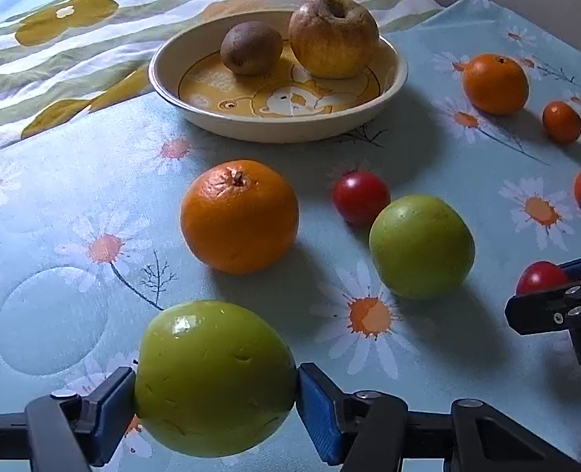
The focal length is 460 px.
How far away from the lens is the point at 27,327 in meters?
0.221

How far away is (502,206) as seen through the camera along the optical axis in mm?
289

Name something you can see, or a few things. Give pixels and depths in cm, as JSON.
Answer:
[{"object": "kiwi", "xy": [251, 48], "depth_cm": 35.6}, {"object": "wrinkled yellow apple", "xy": [333, 36], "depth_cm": 32.7}, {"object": "green apple", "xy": [215, 378], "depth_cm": 12.2}, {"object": "cream bowl", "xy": [389, 92], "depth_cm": 30.6}]

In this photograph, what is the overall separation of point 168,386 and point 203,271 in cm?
13.1

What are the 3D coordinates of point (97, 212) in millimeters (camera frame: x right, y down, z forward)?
(-123, -16, 280)

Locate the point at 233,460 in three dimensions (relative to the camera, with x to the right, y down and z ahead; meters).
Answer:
(-0.022, 0.096, 0.182)

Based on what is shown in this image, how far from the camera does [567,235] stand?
0.899 feet

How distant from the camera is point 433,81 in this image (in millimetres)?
393

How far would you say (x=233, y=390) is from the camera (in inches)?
4.81

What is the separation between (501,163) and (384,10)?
725 mm

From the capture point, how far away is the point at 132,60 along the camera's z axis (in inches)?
31.55

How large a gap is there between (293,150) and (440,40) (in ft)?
0.869

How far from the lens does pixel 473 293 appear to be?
243mm

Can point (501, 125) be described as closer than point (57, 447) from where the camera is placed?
No

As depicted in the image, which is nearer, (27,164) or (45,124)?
(27,164)

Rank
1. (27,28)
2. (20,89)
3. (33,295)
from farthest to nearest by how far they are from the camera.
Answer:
(27,28), (20,89), (33,295)

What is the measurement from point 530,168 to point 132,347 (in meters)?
0.301

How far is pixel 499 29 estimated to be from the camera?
19.62 inches
